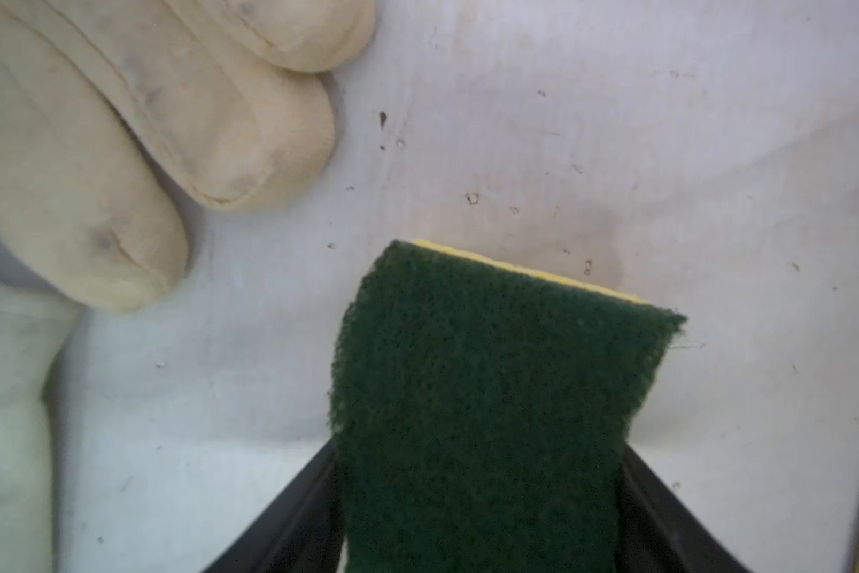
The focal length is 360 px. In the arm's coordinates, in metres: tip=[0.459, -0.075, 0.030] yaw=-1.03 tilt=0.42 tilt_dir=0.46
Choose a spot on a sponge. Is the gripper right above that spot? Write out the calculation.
Sponge: at (493, 369)
Spot straight below the gripper: (479, 455)
Error right in the image ≈ 0.002 m
Error up in the image ≈ 0.029 m
Image right, in the arm's axes = (cos(yaw), sin(yaw)) = (cos(-1.03), sin(-1.03)) = (0.515, -0.857)
Image up, in the arm's axes = (-sin(yaw), cos(yaw)) = (0.857, 0.515)
Move = error right × image right + error up × image up = 0.002 × (0.515, -0.857) + 0.029 × (0.857, 0.515) = (0.026, 0.013) m
Target = tip + move = (0.459, -0.075) + (0.026, 0.013) = (0.485, -0.062) m
Length of the move = √(0.026² + 0.013²) = 0.029 m
Lined up (within 0.02 m)? 0.029 ≥ 0.02, so no
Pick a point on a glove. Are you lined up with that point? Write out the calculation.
Glove: at (162, 35)
Spot straight below the gripper: (479, 455)
Error right in the image ≈ -0.074 m
Error up in the image ≈ 0.098 m
Image right, in the arm's axes = (cos(yaw), sin(yaw)) = (cos(-1.03), sin(-1.03)) = (0.515, -0.857)
Image up, in the arm's axes = (-sin(yaw), cos(yaw)) = (0.857, 0.515)
Move = error right × image right + error up × image up = -0.074 × (0.515, -0.857) + 0.098 × (0.857, 0.515) = (0.046, 0.114) m
Target = tip + move = (0.459, -0.075) + (0.046, 0.114) = (0.505, 0.039) m
Length of the move = √(0.046² + 0.114²) = 0.123 m
Lined up (within 0.02 m)? 0.123 ≥ 0.02, so no
